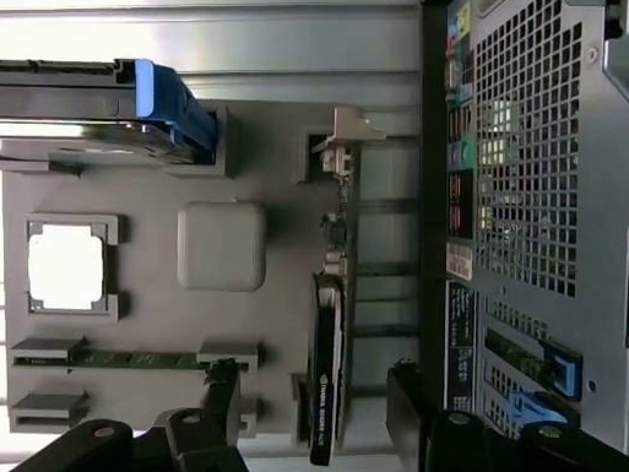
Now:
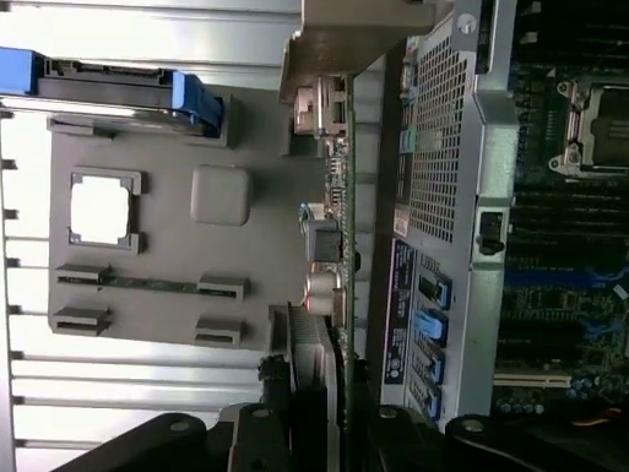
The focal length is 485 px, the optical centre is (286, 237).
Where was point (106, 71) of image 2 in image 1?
[34, 69]
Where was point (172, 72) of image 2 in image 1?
[134, 63]
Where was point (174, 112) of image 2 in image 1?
[143, 125]
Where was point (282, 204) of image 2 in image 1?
[302, 244]
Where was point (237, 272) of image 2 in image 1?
[248, 336]
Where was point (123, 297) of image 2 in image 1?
[101, 377]
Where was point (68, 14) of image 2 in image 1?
[18, 23]
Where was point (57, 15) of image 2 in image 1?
[4, 26]
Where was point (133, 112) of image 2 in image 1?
[82, 129]
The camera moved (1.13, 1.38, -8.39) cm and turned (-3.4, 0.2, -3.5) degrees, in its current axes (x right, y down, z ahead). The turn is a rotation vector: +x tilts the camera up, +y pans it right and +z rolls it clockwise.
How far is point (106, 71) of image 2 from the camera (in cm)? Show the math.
Same point in image 1: (34, 69)
Lens distortion: small
With the camera's turn undone = (34, 69) rotated by (3.4, -0.2, 3.5) degrees = (38, 20)
Shift in x = 38 − 106 = -68 px
Pixels from centre = 38 − 286 = -248 px
Depth = (focal length × move right − pixels from centre × move ahead) / shift = (485 × 1.13 − (-248) × (-8.39)) / (-68) = (548.05 − 2080.72) / (-68) = -1532.67 / (-68) = 22.5 cm
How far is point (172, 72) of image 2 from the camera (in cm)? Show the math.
Same point in image 1: (134, 63)
Lens distortion: small
With the camera's turn undone = (134, 63) rotated by (3.4, -0.2, 3.5) degrees = (141, 20)
Shift in y = 20 − 72 = -52 px
Pixels from centre = 20 − 237 = -217 px
Depth = (focal length × move down − pixels from centre × move ahead) / shift = (485 × 1.38 − (-217) × (-8.39)) / (-52) = (669.3 − 1820.63) / (-52) = -1151.33 / (-52) = 22.1 cm
